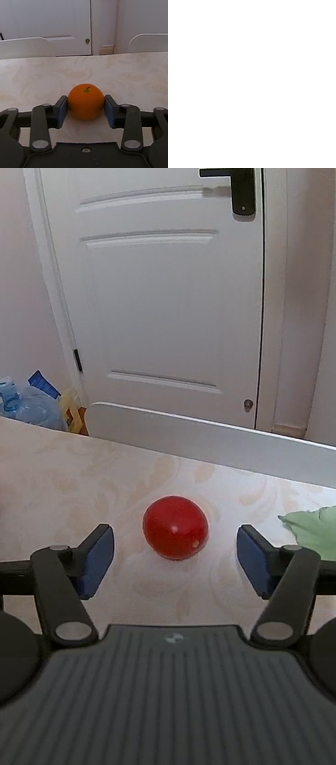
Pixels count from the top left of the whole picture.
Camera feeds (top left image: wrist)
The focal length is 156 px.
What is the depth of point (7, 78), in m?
0.20
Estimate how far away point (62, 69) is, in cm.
20.4
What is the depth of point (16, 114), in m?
0.09
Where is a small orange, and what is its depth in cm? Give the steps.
Pixel: (85, 101)
Opposite edges: (85, 83), (86, 120)
Size in pixels = sqrt((86 - 85)**2 + (120 - 83)**2) = 37 px
Physical size ~ 3.4 cm
Distance = focal length * physical size / size in pixels = 156 * 3.4 / 37 = 14.3 cm
